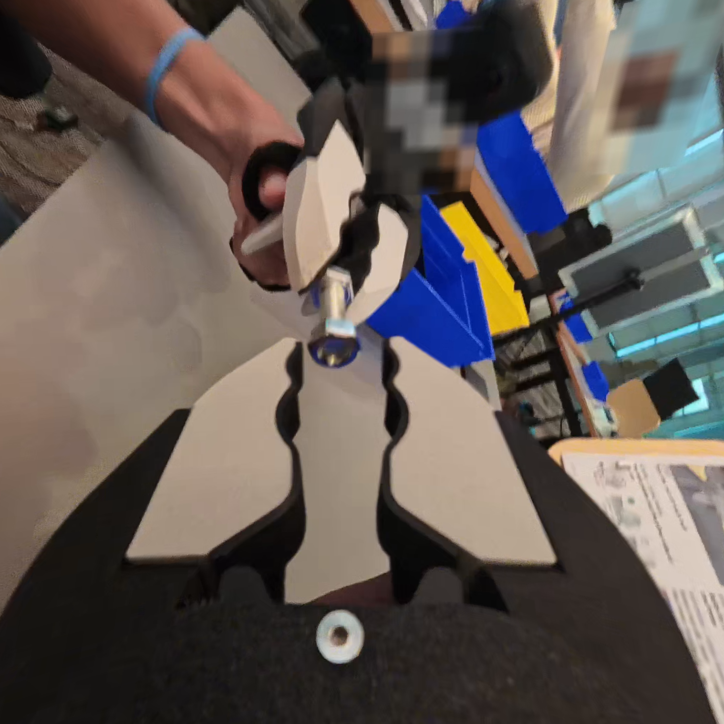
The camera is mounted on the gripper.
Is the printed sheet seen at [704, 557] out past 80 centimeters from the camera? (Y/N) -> N
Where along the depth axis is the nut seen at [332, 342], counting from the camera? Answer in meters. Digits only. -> 0.130
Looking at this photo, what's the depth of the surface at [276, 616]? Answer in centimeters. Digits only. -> 5.0
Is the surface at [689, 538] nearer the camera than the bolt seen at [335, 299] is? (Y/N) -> N
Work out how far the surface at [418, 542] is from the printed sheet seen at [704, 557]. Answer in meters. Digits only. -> 0.487
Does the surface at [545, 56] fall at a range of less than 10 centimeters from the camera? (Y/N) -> N
